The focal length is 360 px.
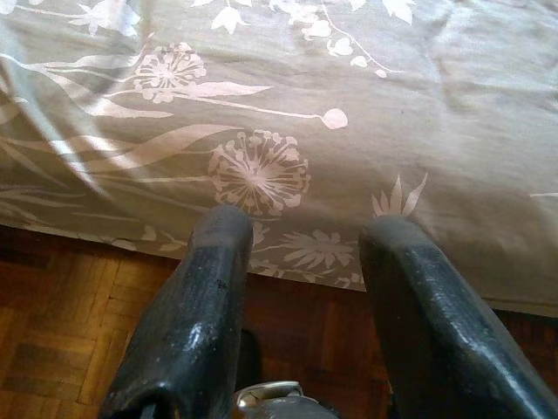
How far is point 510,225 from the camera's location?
0.998 feet

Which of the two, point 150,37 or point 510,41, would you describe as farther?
point 510,41

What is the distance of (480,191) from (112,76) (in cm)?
32.7

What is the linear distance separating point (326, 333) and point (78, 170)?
0.524 metres

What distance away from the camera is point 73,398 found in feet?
1.993

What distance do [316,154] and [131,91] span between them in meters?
0.162

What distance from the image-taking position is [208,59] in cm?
29.7

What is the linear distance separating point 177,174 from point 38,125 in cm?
11.4

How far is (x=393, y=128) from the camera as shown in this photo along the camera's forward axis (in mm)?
299

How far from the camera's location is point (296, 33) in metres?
0.315

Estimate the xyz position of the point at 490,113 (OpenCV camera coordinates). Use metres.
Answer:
(0.192, -0.088, 0.314)

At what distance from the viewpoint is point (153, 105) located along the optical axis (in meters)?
0.286

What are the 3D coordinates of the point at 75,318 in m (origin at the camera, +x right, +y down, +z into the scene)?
(-0.375, 0.199, 0.643)

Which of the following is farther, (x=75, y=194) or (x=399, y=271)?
(x=75, y=194)

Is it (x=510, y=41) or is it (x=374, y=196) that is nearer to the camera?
(x=374, y=196)

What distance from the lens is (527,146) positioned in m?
0.308

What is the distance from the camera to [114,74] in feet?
0.950

